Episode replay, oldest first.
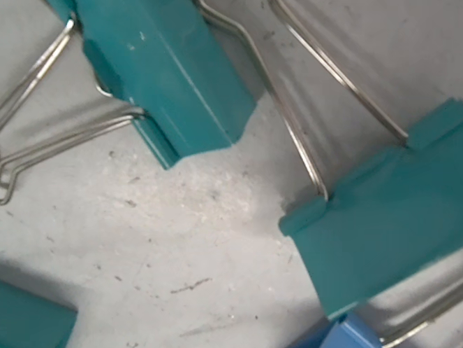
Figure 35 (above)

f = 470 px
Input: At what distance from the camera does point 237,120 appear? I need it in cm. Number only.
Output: 10.4
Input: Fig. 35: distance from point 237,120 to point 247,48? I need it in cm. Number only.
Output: 1.6
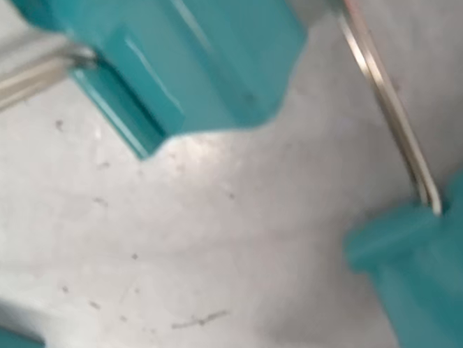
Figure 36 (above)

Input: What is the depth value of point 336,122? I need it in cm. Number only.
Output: 6.3
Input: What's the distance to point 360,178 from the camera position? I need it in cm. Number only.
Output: 6.6
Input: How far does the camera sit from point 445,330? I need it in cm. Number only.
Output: 5.9
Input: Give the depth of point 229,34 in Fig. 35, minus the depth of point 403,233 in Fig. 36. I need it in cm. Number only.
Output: 4.8
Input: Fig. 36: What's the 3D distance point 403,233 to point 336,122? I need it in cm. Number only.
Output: 1.7
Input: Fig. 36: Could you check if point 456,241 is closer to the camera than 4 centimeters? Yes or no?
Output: no
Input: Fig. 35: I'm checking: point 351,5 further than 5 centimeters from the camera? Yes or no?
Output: yes
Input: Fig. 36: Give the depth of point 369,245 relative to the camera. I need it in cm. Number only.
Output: 6.3
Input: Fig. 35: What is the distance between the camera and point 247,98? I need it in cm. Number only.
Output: 10.8
